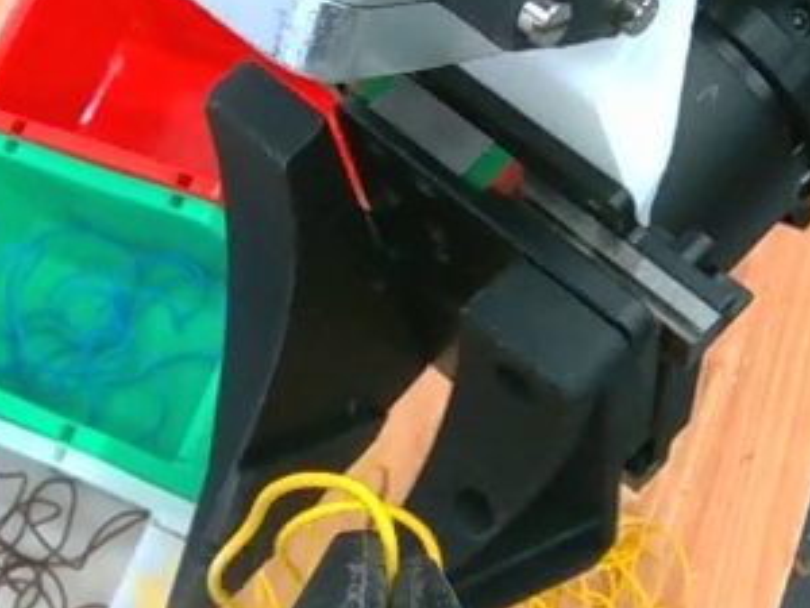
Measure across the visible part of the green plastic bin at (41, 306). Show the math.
Actual size ≈ 11.8 cm
Edges: (17, 423), (123, 177)
Size in pixels = √((123 − 17)² + (423 − 177)²) = 268 px
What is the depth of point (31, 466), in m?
0.556
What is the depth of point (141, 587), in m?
0.514
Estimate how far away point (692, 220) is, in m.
0.189
